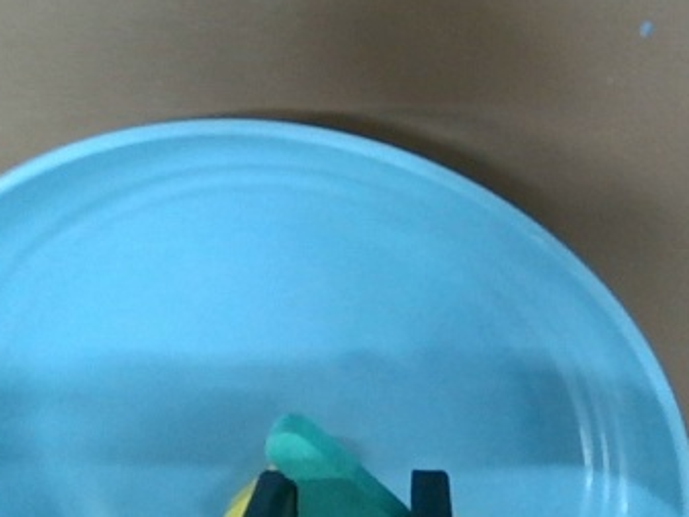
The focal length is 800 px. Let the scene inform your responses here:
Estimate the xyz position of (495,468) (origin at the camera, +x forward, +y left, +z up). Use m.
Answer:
(0.202, -0.039, -0.053)

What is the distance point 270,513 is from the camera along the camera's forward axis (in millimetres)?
145

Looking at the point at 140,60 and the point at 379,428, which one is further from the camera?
the point at 379,428

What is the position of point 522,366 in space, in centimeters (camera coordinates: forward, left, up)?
(18.9, -4.3, -2.6)

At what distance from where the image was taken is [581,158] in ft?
0.58

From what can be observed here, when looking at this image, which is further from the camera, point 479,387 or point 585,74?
point 479,387

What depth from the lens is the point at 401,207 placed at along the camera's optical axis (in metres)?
0.17

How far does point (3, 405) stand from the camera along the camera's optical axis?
20.4 centimetres

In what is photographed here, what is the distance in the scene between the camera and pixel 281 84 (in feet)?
0.59

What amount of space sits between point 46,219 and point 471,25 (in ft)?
0.34

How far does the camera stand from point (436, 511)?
0.470 ft

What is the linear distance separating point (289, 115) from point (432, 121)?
0.107 ft

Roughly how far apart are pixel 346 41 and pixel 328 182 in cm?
3.2

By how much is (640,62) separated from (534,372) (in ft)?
0.25

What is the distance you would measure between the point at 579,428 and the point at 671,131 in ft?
0.24

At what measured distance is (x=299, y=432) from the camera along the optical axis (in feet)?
0.51

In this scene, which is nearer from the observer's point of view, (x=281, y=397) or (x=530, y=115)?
(x=530, y=115)

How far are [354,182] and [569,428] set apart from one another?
0.08 m

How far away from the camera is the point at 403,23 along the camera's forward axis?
0.17 meters

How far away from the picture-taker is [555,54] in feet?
0.56

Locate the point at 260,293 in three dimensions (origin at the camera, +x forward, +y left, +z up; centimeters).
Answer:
(19.0, 2.0, -0.8)
